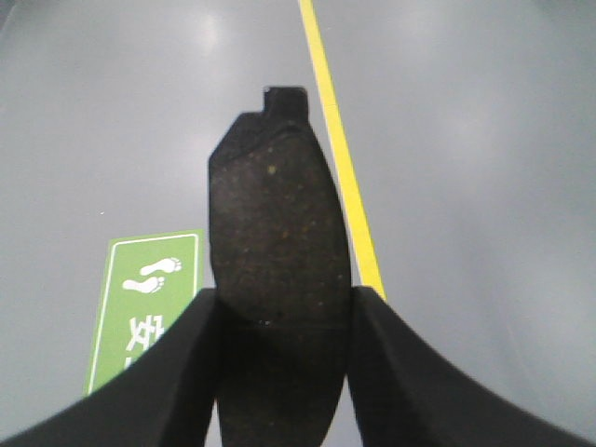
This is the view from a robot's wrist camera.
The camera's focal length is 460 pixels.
Operator: Which sits in front relative to the camera, the surface at (114,277) or the surface at (140,184)?
Robot: surface at (114,277)
Operator: How far is the surface at (273,44) from where the picture was taken, in metres? No need to be exact. Leave out the unit.
Robot: 1.9
Operator: Estimate the distance from the camera to the surface at (591,85). In metres, please. No need to be exact. Leave out the unit.
Robot: 1.6
Operator: From where the camera sits, does the surface at (443,140) lie nearer than the surface at (331,414)?
Robot: no
Operator: What's the as-the-crow-flies distance from the surface at (140,184) to the surface at (469,292), in metres? No need to be exact. Leave out the unit.
Robot: 1.0
Operator: What depth would a depth sensor at the camera report for the surface at (469,292), in metres? No need to be exact. Leave out the unit.
Robot: 1.2
